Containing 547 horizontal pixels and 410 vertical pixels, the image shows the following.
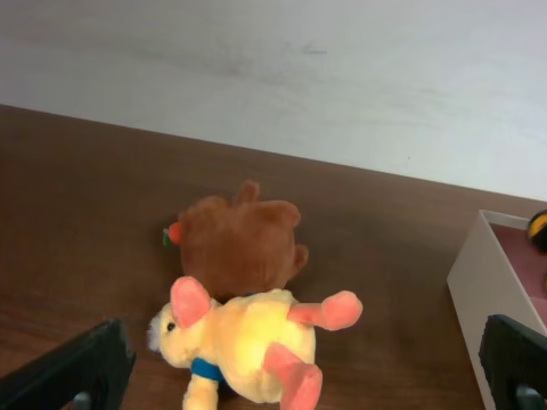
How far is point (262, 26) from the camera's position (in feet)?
1.763

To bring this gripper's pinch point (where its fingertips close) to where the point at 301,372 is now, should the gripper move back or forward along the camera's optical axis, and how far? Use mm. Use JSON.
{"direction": "forward", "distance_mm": 97}

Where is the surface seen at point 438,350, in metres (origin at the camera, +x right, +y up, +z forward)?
(0.142, -0.125, 0.305)

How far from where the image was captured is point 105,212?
0.429 metres

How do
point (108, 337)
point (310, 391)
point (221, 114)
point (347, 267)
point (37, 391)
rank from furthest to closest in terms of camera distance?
1. point (221, 114)
2. point (347, 267)
3. point (310, 391)
4. point (108, 337)
5. point (37, 391)

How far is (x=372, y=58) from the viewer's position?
0.533 metres

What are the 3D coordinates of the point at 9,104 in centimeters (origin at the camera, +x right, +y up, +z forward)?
(-44.2, 17.0, 66.5)

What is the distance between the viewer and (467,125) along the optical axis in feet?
1.828

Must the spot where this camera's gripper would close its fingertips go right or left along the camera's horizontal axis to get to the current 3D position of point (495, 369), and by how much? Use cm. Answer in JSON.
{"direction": "right", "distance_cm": 4.6}

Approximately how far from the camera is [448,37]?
502 mm

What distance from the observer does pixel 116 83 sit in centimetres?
61.5

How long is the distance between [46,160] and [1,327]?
290 mm

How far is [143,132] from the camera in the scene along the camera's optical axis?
0.635 m

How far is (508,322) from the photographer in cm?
8.2

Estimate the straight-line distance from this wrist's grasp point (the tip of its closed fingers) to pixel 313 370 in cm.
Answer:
11.1

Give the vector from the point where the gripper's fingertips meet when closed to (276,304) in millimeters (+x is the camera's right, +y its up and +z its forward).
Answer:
(-6, -30, 143)

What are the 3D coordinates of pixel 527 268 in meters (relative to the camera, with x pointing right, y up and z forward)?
(0.260, -0.065, 0.354)

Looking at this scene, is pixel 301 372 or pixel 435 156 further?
pixel 435 156

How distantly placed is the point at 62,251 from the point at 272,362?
0.257m

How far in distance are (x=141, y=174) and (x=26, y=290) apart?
0.731 ft

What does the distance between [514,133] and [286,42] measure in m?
0.384

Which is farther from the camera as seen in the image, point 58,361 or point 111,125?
point 111,125

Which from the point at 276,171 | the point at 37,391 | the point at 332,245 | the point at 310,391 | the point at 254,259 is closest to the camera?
the point at 37,391

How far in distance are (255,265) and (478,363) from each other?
198mm

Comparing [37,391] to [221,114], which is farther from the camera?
[221,114]

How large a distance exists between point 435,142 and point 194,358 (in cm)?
50.0

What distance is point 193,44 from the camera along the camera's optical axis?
567mm
